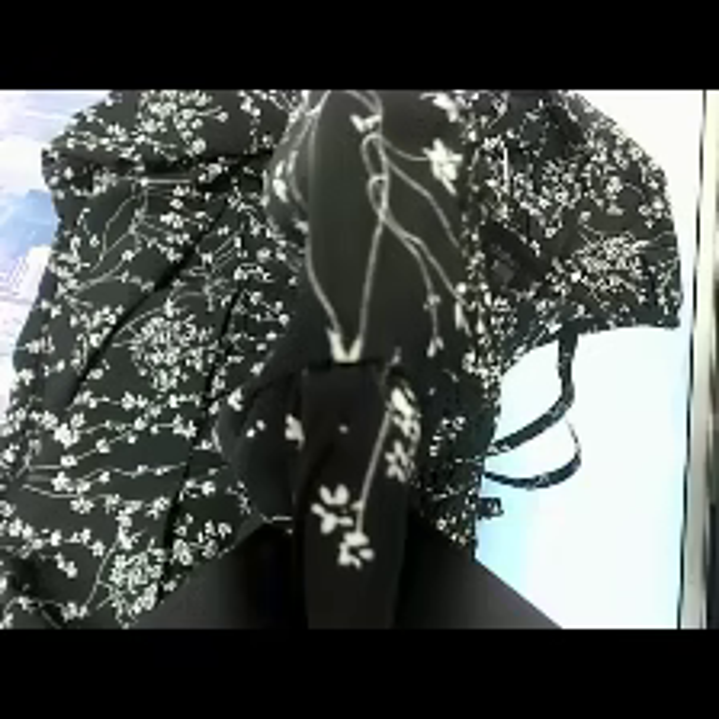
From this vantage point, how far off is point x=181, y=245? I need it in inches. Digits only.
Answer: 17.8
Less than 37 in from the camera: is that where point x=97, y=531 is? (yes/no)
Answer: Yes
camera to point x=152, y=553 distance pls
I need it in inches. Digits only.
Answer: 15.2
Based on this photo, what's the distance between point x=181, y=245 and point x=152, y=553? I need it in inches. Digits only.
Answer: 7.0
